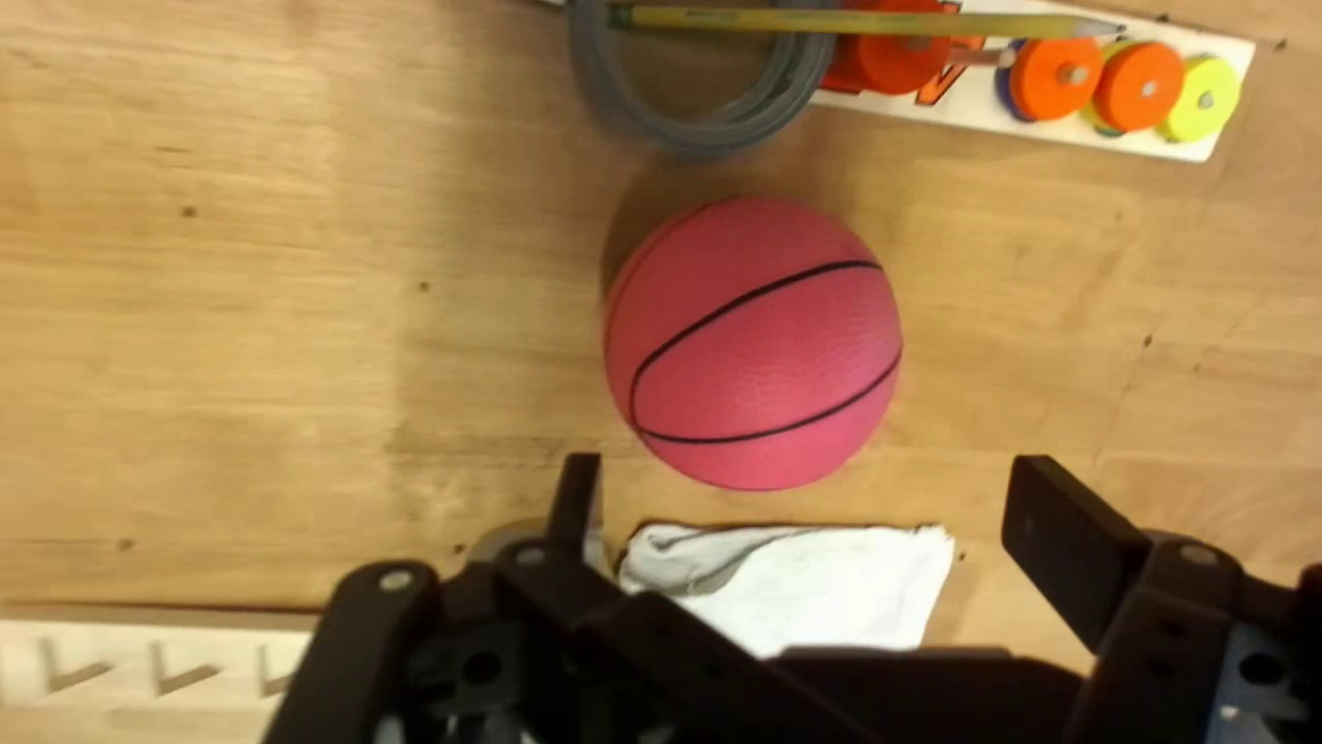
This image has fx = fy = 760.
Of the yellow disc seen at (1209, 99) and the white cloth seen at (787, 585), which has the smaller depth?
The yellow disc
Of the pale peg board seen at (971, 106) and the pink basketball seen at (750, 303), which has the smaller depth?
The pink basketball
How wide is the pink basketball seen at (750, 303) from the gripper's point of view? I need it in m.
Approximately 0.110 m
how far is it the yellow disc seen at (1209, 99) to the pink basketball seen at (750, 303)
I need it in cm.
Approximately 24.6 cm
